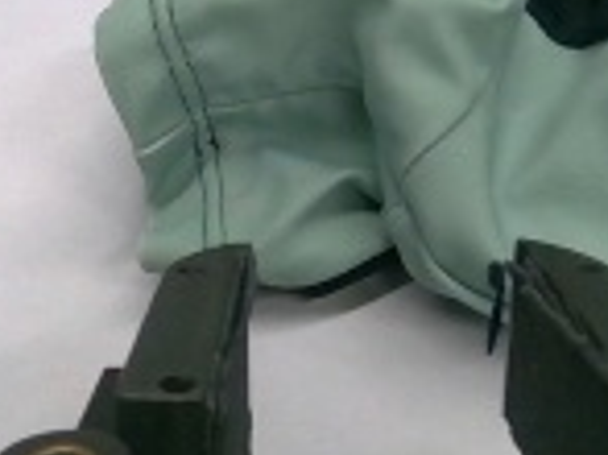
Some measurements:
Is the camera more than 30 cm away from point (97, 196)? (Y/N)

N.

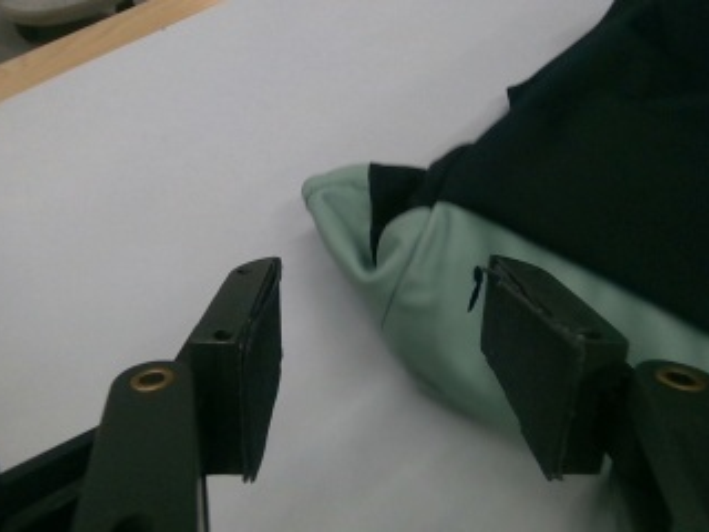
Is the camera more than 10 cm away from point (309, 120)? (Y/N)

Y.

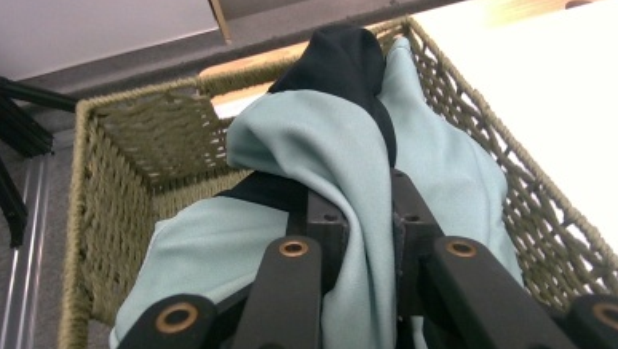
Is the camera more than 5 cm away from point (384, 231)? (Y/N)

Y.

